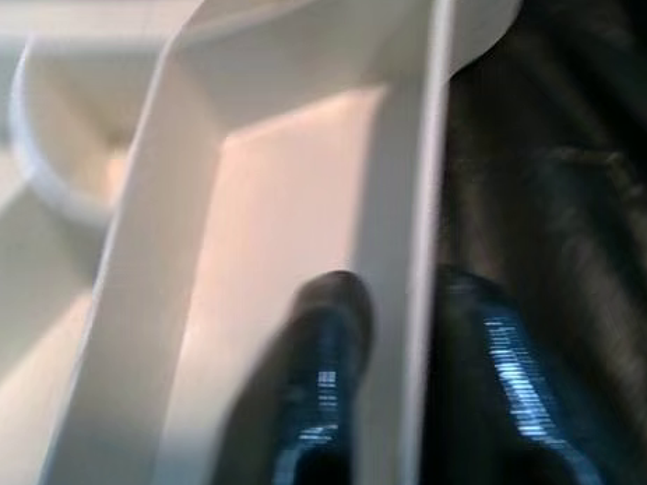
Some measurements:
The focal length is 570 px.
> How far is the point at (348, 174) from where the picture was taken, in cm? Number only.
12.7
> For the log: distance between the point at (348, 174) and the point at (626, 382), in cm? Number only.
6.8
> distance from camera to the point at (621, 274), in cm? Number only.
9.8
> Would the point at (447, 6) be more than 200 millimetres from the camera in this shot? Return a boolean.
False
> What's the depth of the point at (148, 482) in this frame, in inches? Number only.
4.1
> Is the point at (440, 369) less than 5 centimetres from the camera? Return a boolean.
False
